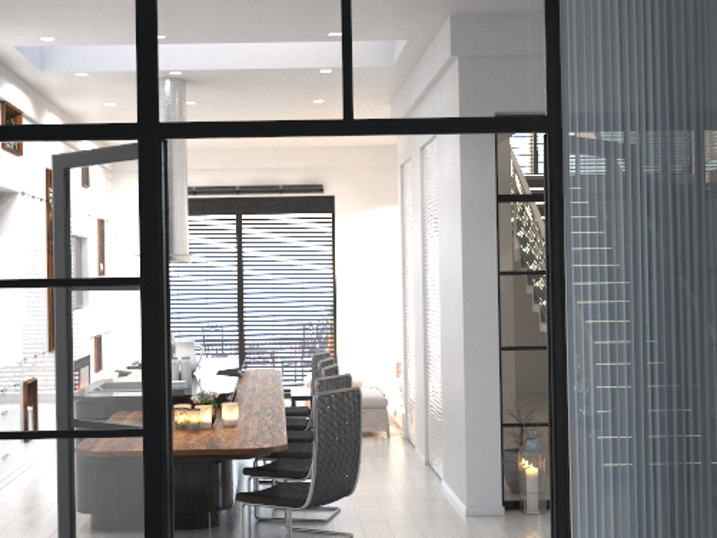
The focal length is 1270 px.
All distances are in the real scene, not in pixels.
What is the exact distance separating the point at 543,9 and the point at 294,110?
3.01 ft

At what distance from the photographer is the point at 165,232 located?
426 centimetres

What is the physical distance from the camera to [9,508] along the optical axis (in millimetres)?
4233

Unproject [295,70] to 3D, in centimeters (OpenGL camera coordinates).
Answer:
(-22, 67, -431)

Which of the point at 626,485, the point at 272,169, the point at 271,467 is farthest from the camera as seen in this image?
the point at 272,169

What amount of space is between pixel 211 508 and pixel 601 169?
466 centimetres

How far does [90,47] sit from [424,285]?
6832 mm

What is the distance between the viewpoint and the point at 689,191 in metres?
4.14

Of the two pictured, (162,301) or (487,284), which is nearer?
(162,301)

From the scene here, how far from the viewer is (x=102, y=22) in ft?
14.0

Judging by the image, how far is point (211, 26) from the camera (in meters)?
4.29

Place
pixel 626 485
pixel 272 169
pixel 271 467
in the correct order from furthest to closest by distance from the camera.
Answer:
pixel 272 169 → pixel 271 467 → pixel 626 485

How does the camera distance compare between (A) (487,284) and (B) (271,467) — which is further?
(A) (487,284)

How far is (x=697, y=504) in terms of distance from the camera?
4130mm

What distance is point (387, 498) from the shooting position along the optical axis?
9224 mm

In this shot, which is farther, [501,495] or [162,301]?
[501,495]

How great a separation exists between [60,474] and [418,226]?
23.2 ft

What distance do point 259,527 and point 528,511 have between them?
1811 millimetres

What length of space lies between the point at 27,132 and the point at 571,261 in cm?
185

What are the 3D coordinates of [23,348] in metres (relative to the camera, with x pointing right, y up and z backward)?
(-1.13, -0.27, -4.24)

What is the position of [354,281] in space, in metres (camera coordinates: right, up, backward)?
(-0.06, -0.16, -16.89)

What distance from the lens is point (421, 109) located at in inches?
171

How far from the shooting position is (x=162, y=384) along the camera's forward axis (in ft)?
14.0
